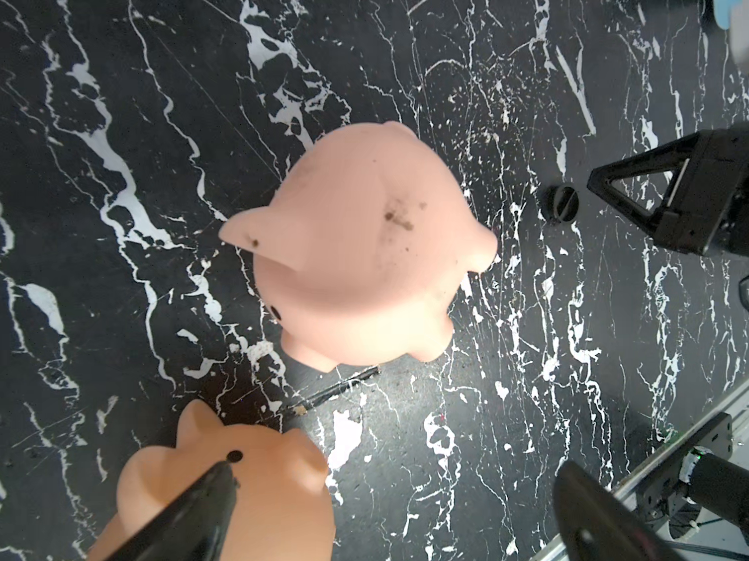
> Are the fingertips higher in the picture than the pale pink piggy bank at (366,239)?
No
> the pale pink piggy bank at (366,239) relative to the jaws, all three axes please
Left by 12 mm, then up by 48 mm, then forward by 58 mm
